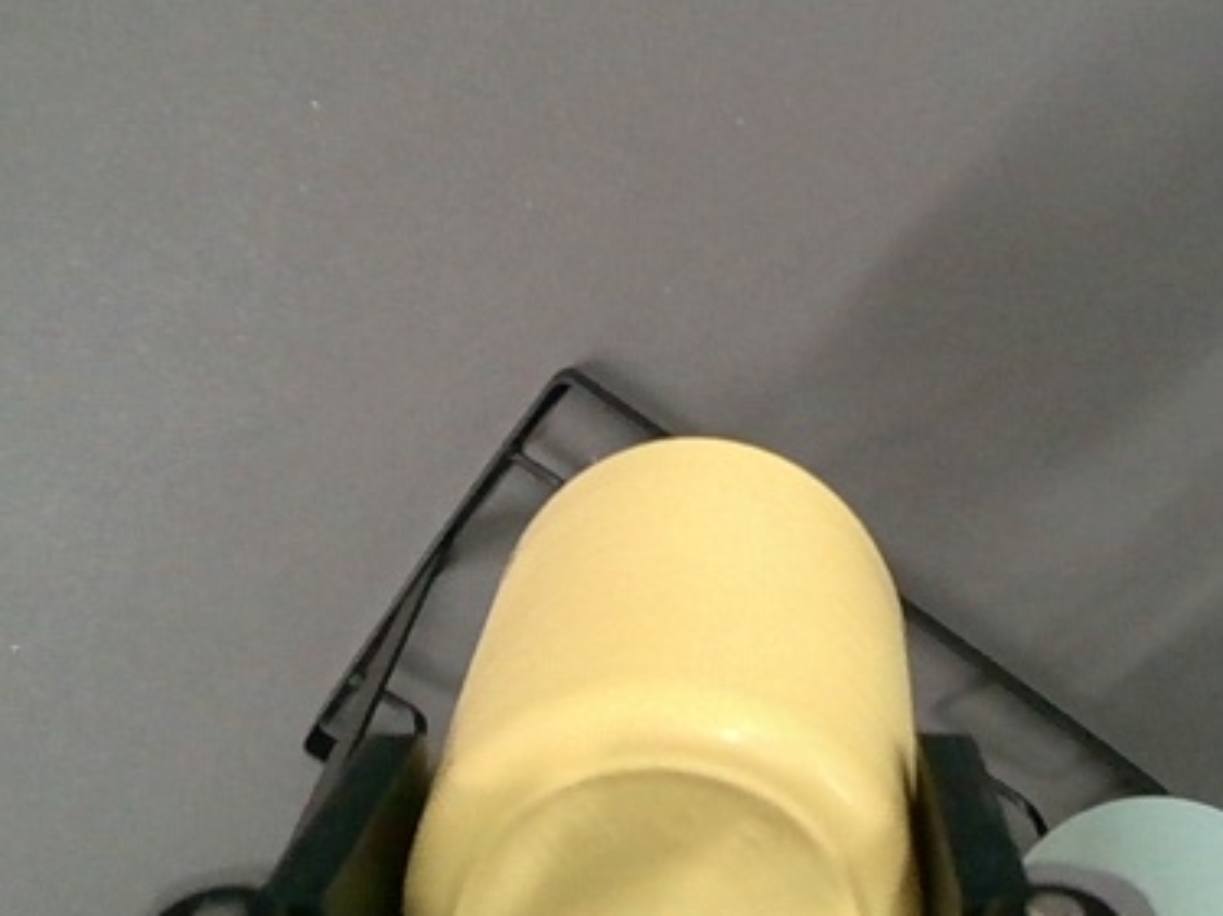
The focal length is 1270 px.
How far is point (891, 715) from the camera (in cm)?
15.1
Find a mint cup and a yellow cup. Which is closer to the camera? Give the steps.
Mint cup: at (1159, 858), depth ≈ 27.7 cm
Yellow cup: at (683, 588), depth ≈ 15.5 cm
Depths: 15.5 < 27.7
Closer: yellow cup
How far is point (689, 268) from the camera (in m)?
0.338
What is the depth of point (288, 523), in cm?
34.6
